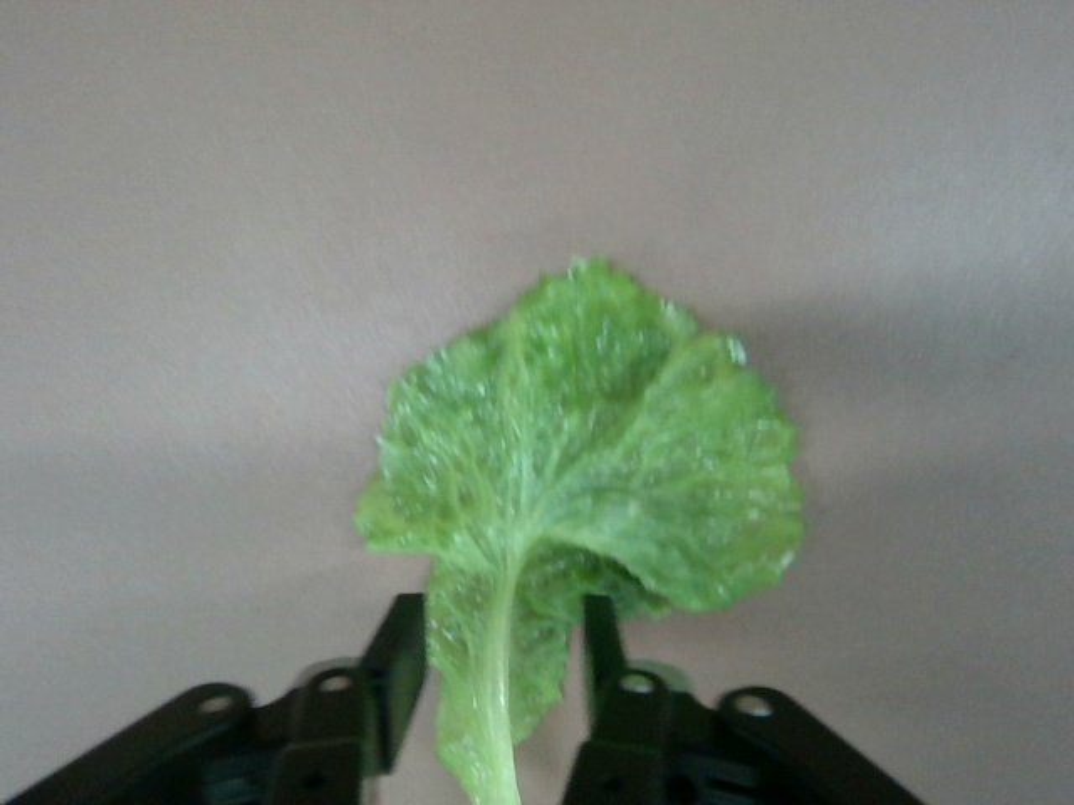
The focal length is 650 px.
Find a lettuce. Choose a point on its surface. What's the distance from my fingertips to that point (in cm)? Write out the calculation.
Where the fingertips would meet: at (501, 655), depth ≈ 16.4 cm
Lettuce: at (581, 485), depth ≈ 18.9 cm
Ahead = object depth - fingertip depth = 18.9 - 16.4 = 2.5 cm
Right of the fingertips ≈ 2.2 cm
Down from the fingertips ≈ -4.0 cm
Total distance = √(ahead² + right² + down²) = √(2.5² + 2.2² + (-4.0)²) = 5.2 cm
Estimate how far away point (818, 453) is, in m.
0.199
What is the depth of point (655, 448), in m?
0.186
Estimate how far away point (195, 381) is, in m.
0.217
